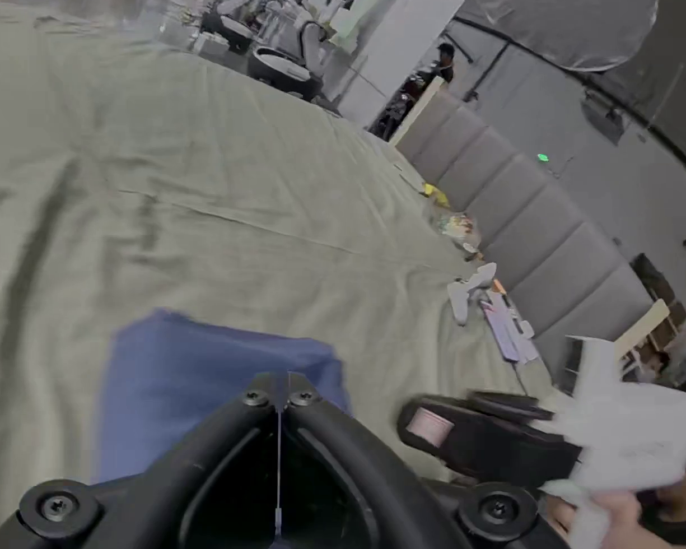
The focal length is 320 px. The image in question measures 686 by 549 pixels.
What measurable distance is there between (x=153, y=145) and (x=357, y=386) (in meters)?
0.402

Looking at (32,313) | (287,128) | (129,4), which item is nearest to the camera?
(32,313)

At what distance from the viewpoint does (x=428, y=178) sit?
1190mm

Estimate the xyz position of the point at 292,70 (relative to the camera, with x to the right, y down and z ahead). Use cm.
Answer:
(-39.2, -181.9, 243.3)

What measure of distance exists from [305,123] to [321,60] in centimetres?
243.7

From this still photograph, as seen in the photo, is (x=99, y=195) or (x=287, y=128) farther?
(x=287, y=128)

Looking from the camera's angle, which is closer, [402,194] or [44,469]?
[44,469]

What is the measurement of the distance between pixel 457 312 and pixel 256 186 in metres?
0.437

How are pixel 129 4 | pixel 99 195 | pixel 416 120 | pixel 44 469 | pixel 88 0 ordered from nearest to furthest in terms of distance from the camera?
pixel 44 469
pixel 99 195
pixel 416 120
pixel 88 0
pixel 129 4

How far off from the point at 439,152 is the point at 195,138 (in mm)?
981

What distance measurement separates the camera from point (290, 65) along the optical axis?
2429 millimetres

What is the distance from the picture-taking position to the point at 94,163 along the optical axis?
0.268 meters

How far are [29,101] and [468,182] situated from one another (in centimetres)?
119.9

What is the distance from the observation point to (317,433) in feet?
0.254

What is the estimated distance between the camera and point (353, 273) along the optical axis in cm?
47.0

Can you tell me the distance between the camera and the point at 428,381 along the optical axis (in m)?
0.421

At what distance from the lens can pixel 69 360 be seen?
16.0 cm

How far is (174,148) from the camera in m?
0.384

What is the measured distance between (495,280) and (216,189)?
857mm

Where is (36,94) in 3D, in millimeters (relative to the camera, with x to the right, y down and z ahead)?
(-420, -245, 247)

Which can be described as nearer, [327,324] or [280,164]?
[327,324]

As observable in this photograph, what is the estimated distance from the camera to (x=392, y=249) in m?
0.619

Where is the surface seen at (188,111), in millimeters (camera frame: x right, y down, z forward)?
(-273, -295, 477)
